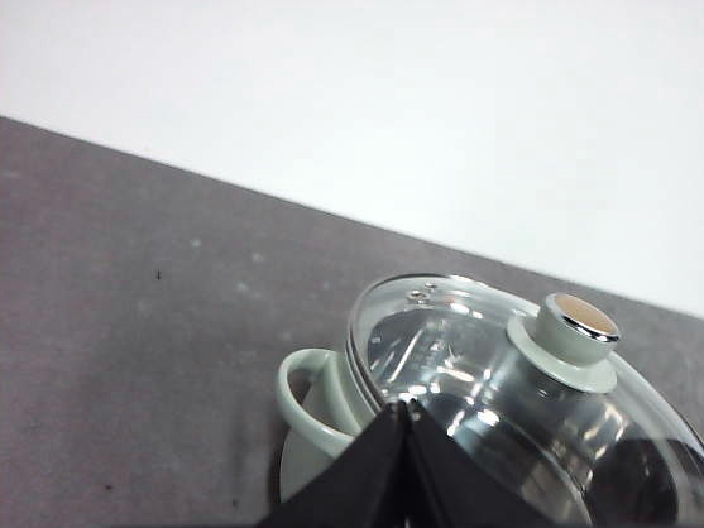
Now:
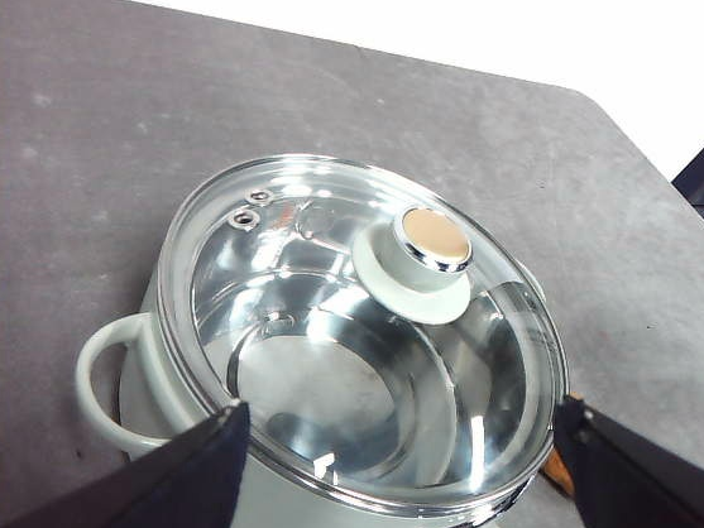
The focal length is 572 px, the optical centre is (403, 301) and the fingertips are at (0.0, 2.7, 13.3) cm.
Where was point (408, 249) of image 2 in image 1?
[563, 319]
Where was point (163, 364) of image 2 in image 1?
[344, 388]
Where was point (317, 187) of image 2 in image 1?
[471, 308]
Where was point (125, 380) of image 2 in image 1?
[289, 442]
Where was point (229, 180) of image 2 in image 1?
[396, 284]
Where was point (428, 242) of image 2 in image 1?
[581, 316]
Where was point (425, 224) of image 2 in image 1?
[576, 305]
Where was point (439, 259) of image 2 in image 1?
[590, 329]
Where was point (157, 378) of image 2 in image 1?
[338, 399]
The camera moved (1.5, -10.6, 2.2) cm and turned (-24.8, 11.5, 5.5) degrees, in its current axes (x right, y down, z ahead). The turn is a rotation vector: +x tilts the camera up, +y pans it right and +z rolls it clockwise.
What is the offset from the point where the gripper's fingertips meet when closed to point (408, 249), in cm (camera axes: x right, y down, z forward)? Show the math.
Same point in image 1: (563, 319)
Lens distortion: small
Without the rotation = (563, 319) rotated by (24.8, -11.5, -5.5) degrees = (440, 51)
Shift in y = 51 - 249 = -198 px
Pixels from centre = 51 - 301 = -250 px
Depth = (focal length × move down - pixels from centre × move ahead) / shift = (572 × (-10.6) - (-250) × 2.2) / (-198) = (-6063.2 - (-550)) / (-198) = -5513.2 / (-198) = 27.8 cm
Right of the camera = (x - centre x) × depth / focal length = (408 - 403) × 27.8 / 572 = 0.2 cm
Down from the camera = (y - centre y) × depth / focal length = (249 - 301) × 27.8 / 572 = -2.5 cm
Offset = (right, down, depth) - fingertips = (0.2, -2.5, 27.8) - (0.0, 2.7, 13.3) = (0.2, -5.2, 14.5) cm
Between the fingers? no
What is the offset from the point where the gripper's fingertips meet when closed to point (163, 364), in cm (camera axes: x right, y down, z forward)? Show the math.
Same point in image 1: (344, 388)
Lens distortion: small
Without the rotation = (344, 388) rotated by (24.8, -11.5, -5.5) degrees = (216, 145)
Shift in y = 145 - 364 = -219 px
Pixels from centre = 145 - 301 = -156 px
Depth = (focal length × move down - pixels from centre × move ahead) / shift = (572 × (-10.6) - (-156) × 2.2) / (-219) = (-6063.2 - (-343.2)) / (-219) = -5720 / (-219) = 26.1 cm
Right of the camera = (x - centre x) × depth / focal length = (163 - 403) × 26.1 / 572 = -11.0 cm
Down from the camera = (y - centre y) × depth / focal length = (364 - 301) × 26.1 / 572 = 2.9 cm
Offset = (right, down, depth) - fingertips = (-11.0, 2.9, 26.1) - (0.0, 2.7, 13.3) = (-11.0, 0.2, 12.8) cm
Between the fingers? no
